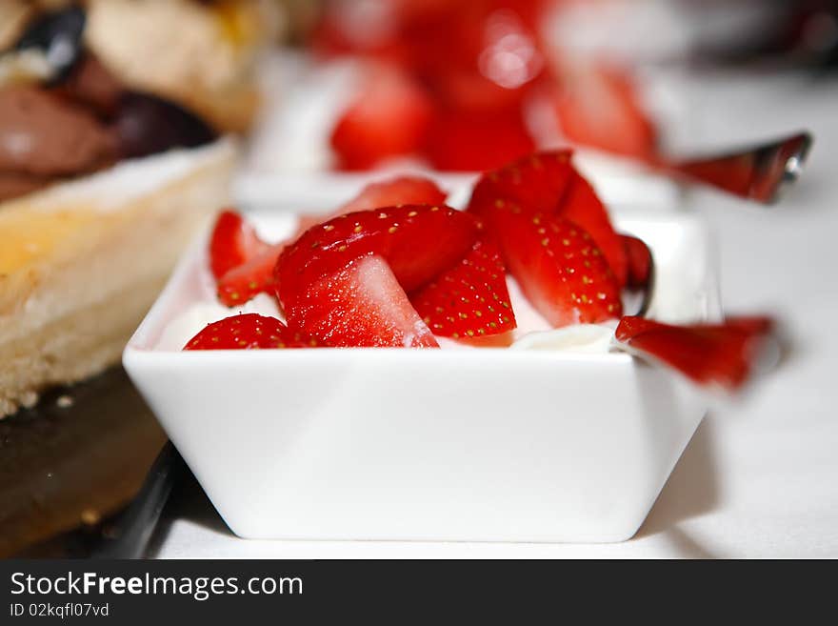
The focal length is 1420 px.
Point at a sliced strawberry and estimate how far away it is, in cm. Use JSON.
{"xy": [381, 237], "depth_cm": 20.2}
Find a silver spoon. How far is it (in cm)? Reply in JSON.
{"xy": [748, 168], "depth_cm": 24.4}
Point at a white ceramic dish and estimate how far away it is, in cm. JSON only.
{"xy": [428, 425], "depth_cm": 19.5}
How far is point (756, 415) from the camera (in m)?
0.242
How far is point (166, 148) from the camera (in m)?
0.275
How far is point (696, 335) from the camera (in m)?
0.181
